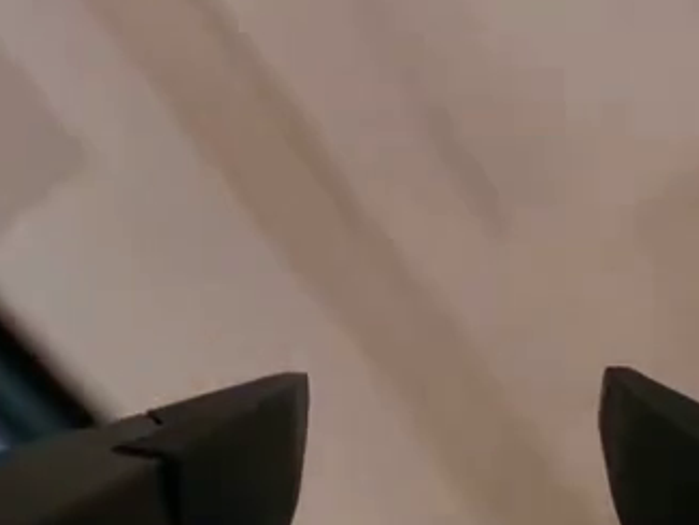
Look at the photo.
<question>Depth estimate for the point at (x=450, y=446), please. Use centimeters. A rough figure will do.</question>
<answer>20 cm</answer>
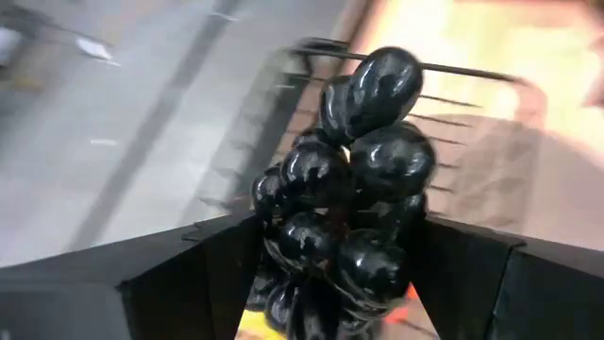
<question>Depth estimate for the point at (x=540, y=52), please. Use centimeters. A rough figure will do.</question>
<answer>41 cm</answer>
